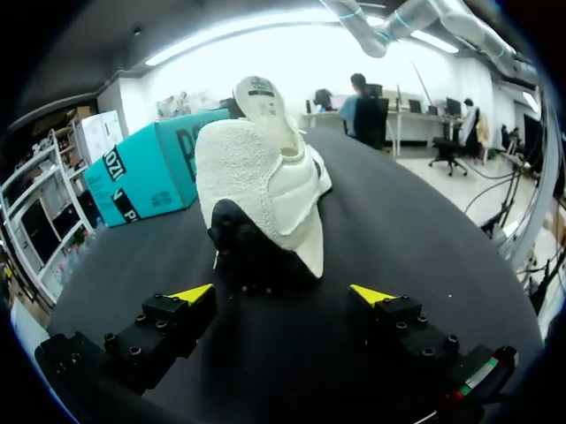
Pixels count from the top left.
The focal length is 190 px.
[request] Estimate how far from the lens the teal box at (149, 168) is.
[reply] approximately 24 cm
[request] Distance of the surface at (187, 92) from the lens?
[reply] approximately 241 cm
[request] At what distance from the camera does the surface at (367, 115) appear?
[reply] approximately 171 cm
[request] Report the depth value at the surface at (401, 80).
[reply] approximately 220 cm
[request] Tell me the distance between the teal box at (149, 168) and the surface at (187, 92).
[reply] approximately 336 cm
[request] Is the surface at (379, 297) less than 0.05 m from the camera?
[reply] no
